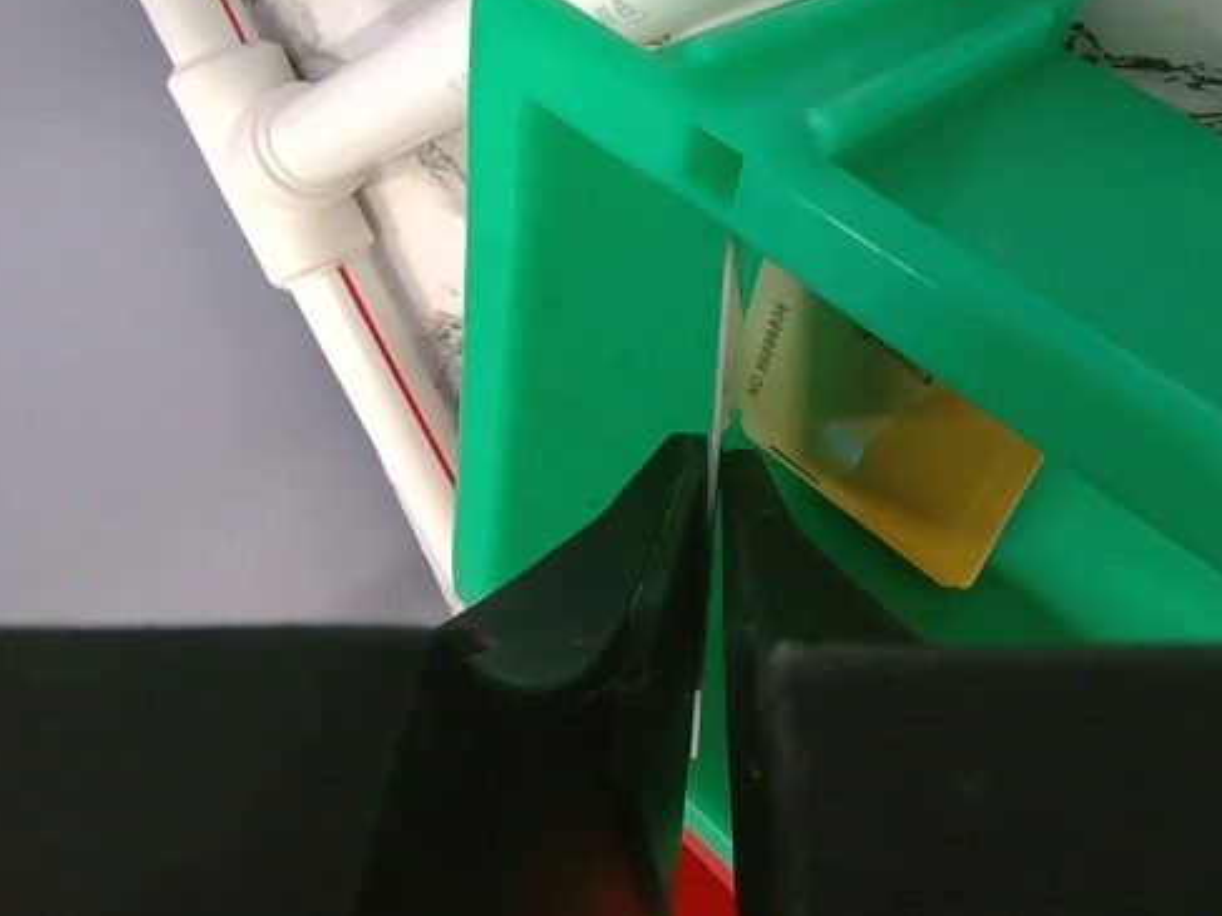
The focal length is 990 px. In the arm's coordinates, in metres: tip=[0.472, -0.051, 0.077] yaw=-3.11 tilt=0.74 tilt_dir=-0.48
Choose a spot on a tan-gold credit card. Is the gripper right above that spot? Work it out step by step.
Tan-gold credit card: at (897, 447)
Where the gripper would land: (843, 362)
Error right in the picture ≈ 0.012 m
Error up in the picture ≈ -0.014 m
Picture right, in the arm's axes = (cos(yaw), sin(yaw)) = (cos(-3.11), sin(-3.11)) = (-1.000, -0.032)
Picture up, in the arm's axes = (-sin(yaw), cos(yaw)) = (0.032, -1.000)
Move = error right * picture right + error up * picture up = 0.012 * (-1.000, -0.032) + (-0.014) * (0.032, -1.000) = (-0.012, 0.014) m
Target = tip + move = (0.472, -0.051) + (-0.012, 0.014) = (0.460, -0.037) m
Distance to move = sqrt((-0.012)^2 + 0.014^2) = 0.018 m
Lined up (within 0.02 m)? 0.018 < 0.02, so yes
